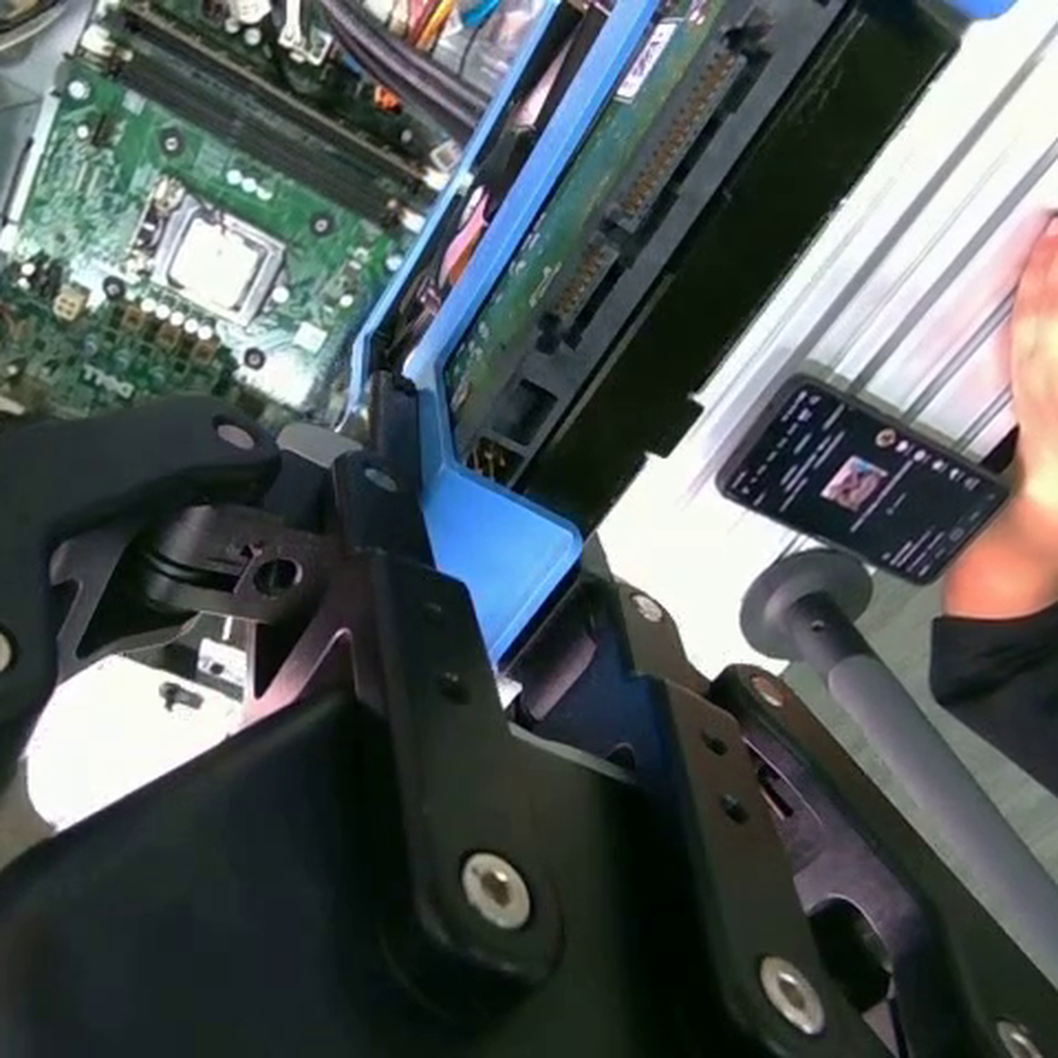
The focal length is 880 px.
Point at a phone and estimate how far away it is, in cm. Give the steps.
Location: (825, 463)
Edges: (831, 545), (896, 422)
Span in pixels = sqrt((896 - 831)^2 + (545 - 422)^2) = 139 px
Actual span: about 7.9 cm
Distance from the camera = focal length * actual span / span in pixels = 880 * 7.9 / 139 = 50.0 cm
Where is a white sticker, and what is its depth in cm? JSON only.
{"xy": [653, 49], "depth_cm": 12.9}
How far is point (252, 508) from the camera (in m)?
0.109
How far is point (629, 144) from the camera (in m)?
0.122
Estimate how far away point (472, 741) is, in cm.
7.8
